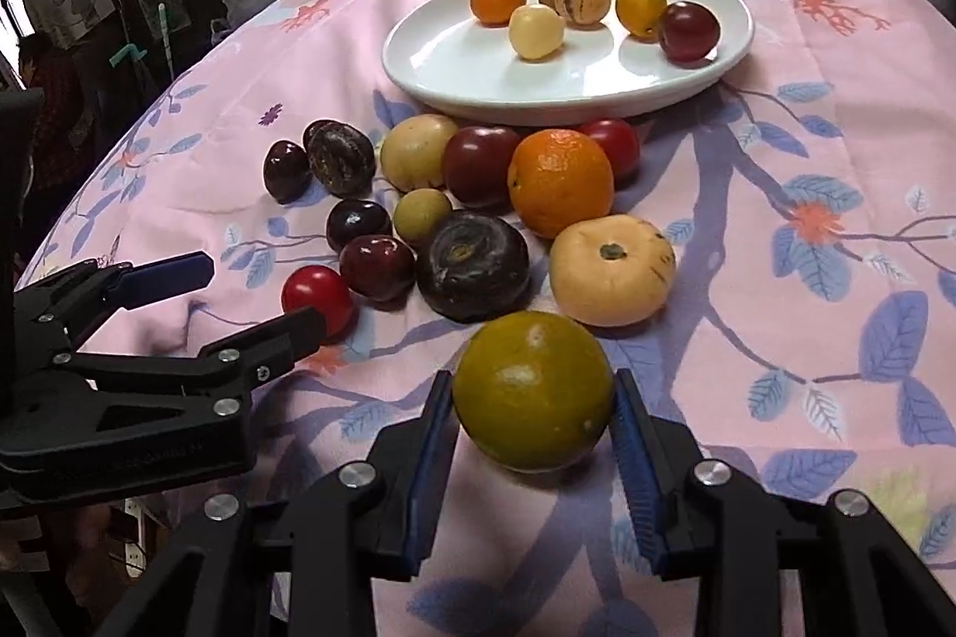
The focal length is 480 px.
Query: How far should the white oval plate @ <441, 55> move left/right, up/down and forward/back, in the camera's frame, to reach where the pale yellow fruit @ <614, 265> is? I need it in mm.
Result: right 97 mm, down 156 mm and back 165 mm
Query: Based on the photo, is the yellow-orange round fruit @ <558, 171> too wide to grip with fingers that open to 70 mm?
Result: no
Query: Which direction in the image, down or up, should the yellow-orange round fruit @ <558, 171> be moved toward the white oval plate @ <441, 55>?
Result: up
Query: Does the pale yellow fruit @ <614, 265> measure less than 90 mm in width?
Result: yes
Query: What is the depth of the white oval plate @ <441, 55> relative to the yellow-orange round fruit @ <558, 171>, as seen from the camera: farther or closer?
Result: farther
